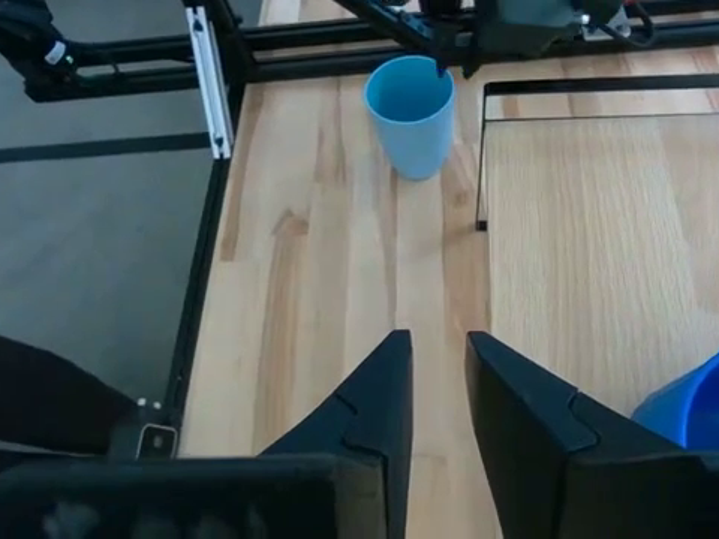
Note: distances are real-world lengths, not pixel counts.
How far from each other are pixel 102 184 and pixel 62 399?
3.395 feet

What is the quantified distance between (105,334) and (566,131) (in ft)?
4.955

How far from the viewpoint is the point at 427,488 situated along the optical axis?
0.380 meters

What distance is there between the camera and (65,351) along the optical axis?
151.5 centimetres

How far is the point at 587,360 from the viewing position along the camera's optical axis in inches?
10.15

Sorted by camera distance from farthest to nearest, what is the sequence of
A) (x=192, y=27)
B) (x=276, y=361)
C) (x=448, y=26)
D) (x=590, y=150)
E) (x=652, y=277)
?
1. (x=192, y=27)
2. (x=276, y=361)
3. (x=448, y=26)
4. (x=590, y=150)
5. (x=652, y=277)

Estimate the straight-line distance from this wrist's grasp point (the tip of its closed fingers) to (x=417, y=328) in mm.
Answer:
330

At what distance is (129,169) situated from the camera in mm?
1769

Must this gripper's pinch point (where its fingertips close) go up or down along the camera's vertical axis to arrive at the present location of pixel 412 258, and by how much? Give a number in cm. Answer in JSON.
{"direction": "up", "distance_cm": 2.9}

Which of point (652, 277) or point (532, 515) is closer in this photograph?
point (532, 515)

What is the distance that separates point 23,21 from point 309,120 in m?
0.323

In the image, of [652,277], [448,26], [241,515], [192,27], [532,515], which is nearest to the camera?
[241,515]

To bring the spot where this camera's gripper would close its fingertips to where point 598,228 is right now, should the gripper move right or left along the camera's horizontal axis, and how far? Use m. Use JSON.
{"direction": "right", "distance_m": 0.127}

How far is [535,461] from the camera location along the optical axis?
69 millimetres

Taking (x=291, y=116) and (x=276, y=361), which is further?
(x=291, y=116)

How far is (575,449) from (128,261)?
1721 millimetres

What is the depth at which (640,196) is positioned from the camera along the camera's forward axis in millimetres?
291

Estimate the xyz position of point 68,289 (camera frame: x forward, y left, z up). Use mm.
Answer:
(1605, 906, -64)

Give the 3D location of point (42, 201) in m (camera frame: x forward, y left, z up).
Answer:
(1.786, 1.093, 0.236)

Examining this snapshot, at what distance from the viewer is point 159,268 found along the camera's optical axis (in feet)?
5.140

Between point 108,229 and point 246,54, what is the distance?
129.5cm

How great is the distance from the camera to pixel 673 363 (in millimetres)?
248

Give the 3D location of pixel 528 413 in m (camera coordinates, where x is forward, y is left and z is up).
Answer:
(0.071, -0.025, -0.022)

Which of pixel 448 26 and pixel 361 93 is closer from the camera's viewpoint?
pixel 448 26

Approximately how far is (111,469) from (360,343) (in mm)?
408

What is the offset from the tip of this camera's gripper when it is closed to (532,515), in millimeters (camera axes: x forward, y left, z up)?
(-37, -5, -18)

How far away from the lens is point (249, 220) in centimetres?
51.9
